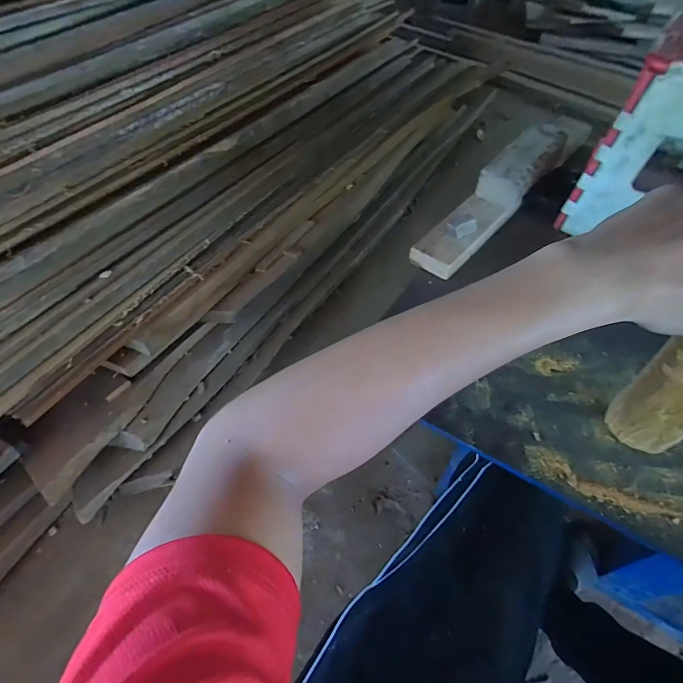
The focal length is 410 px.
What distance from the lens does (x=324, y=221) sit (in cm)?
144.5

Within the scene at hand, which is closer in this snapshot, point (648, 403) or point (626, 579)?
point (648, 403)

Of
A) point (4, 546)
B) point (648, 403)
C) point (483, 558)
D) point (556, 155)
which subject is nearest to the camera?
point (648, 403)

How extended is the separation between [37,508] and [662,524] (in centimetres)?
125.8

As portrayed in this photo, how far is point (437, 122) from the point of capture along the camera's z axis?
1.874m

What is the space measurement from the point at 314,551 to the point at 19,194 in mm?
1077

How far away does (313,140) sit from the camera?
1.410 metres

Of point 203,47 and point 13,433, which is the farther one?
point 203,47

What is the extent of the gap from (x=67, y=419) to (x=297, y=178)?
0.980m

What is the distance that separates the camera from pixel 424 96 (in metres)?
1.891

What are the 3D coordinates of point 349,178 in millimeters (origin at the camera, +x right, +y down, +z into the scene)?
(30, -601, 1515)

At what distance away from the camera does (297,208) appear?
1.395 metres

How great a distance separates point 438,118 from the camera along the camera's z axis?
1.885 m

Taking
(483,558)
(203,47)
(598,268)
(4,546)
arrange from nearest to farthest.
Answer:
(598,268), (483,558), (4,546), (203,47)

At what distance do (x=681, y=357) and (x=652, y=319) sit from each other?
0.275ft

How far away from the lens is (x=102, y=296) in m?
1.026

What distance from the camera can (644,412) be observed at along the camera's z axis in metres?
0.338

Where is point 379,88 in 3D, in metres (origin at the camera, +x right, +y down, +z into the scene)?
(0.153, -1.035, 1.683)

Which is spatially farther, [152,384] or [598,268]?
[152,384]

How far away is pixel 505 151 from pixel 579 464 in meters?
0.462

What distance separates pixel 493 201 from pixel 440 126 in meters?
1.542

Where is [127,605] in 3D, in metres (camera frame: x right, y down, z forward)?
(-0.088, 0.108, 0.169)

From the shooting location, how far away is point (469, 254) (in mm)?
540
